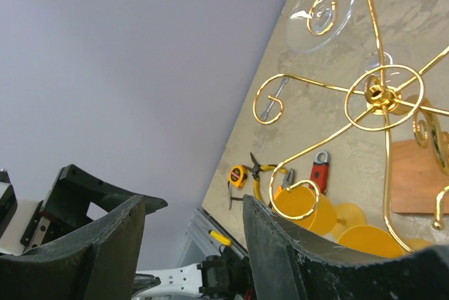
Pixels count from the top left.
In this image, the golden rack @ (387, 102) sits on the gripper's right.
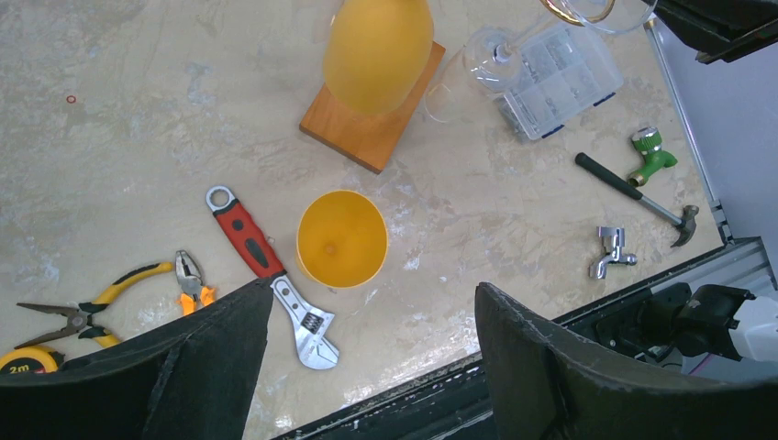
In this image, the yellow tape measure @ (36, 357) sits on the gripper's left.
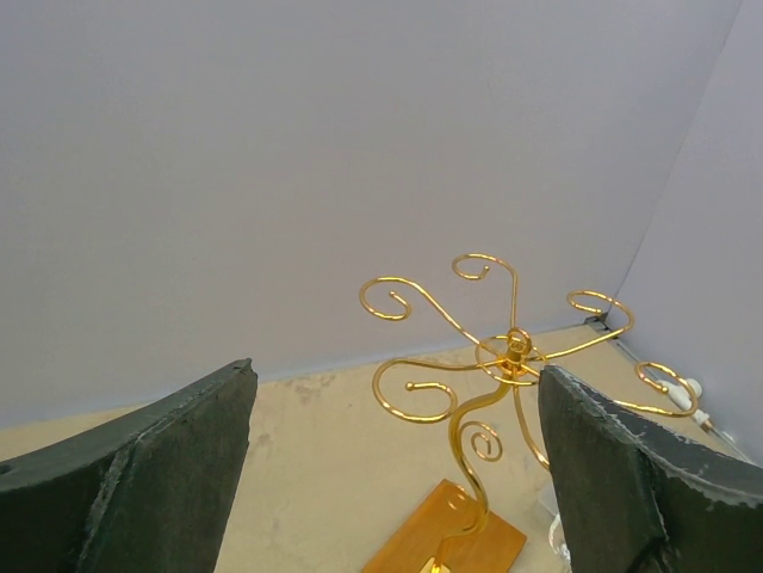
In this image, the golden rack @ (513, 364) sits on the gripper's right.
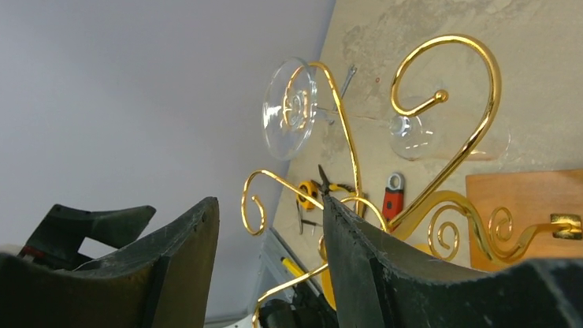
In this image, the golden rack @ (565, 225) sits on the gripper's right.
